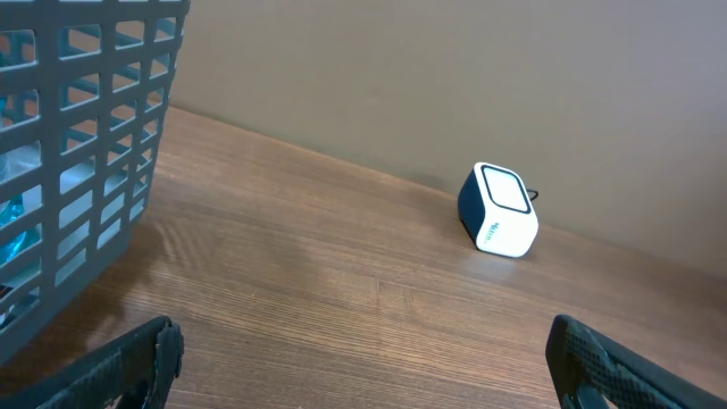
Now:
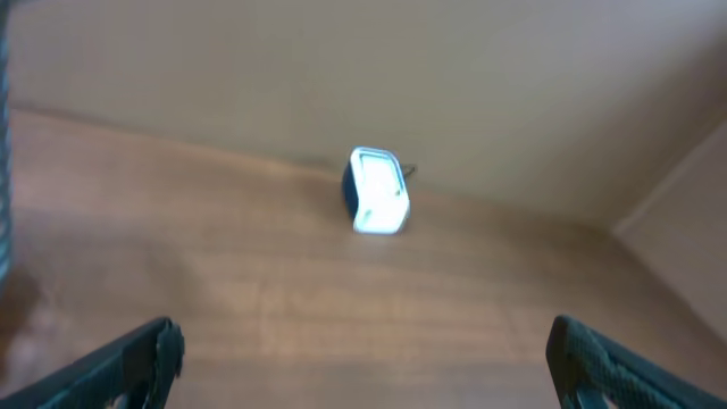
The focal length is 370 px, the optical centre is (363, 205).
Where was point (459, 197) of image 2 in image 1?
[585, 236]
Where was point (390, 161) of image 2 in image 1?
[514, 179]
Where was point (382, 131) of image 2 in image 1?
[502, 150]
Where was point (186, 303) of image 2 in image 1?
[301, 286]
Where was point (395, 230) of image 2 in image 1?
[522, 252]
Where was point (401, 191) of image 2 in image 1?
[529, 210]
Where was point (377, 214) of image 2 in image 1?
[503, 230]
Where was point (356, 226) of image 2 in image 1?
[478, 242]
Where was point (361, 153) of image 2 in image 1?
[484, 166]
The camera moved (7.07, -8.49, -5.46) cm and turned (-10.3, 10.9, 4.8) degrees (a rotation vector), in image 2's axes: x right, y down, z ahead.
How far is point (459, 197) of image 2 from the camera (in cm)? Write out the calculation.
Match in image 1: (585, 236)
Lens distortion: small
Corrected for the turn = (585, 236) rotated by (10.3, -10.9, -4.8) degrees = (498, 155)
Shift in y = 155 - 197 = -42 px
Pixels from centre = 155 - 205 = -50 px
Depth = (focal length * move down - pixels from centre * move ahead) / shift = (370 * (-8.49) - (-50) * (-5.46)) / (-42) = (-3141.3 - 273) / (-42) = -3414.3 / (-42) = 81.3 cm
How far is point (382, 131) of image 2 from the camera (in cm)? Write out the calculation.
Match in image 1: (502, 150)
Lens distortion: small
Corrected for the turn = (502, 150) rotated by (10.3, -10.9, -4.8) degrees = (423, 75)
Shift in y = 75 - 131 = -56 px
Pixels from centre = 75 - 205 = -130 px
Depth = (focal length * move down - pixels from centre * move ahead) / shift = (370 * (-8.49) - (-130) * (-5.46)) / (-56) = (-3141.3 - 709.8) / (-56) = -3851.1 / (-56) = 68.8 cm
